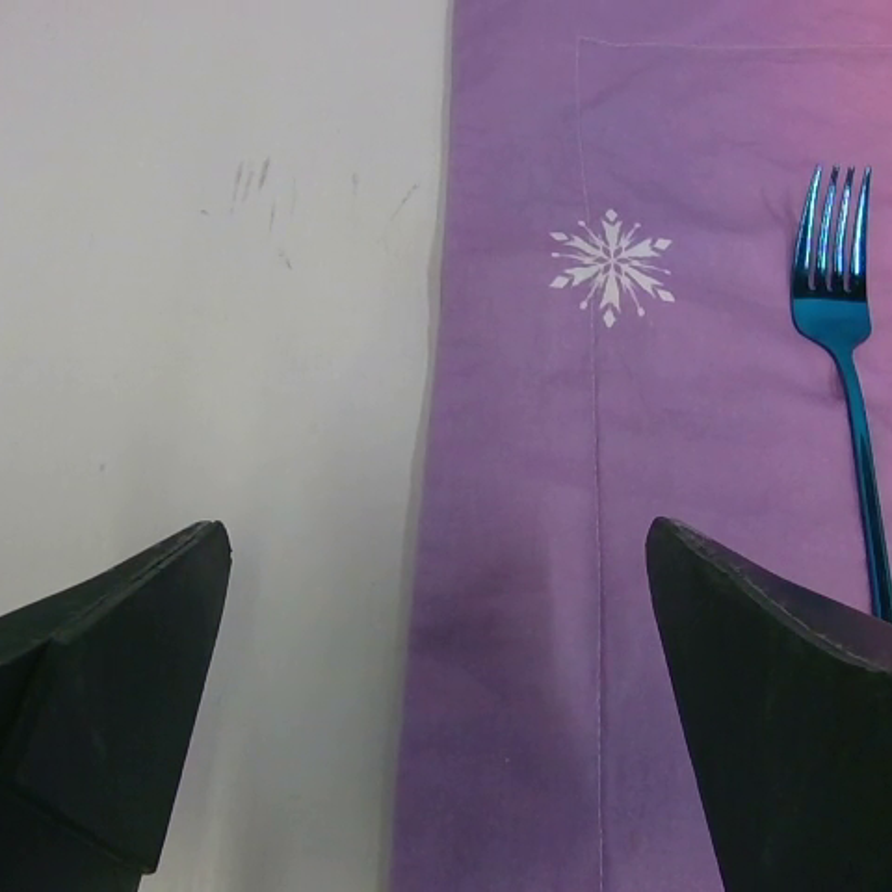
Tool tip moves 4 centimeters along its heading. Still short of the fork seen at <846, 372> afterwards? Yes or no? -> Yes.
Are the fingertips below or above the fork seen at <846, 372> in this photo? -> Below.
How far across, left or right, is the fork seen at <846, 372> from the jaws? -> Right: 12.3 centimeters.
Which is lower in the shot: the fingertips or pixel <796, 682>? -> Pixel <796, 682>.
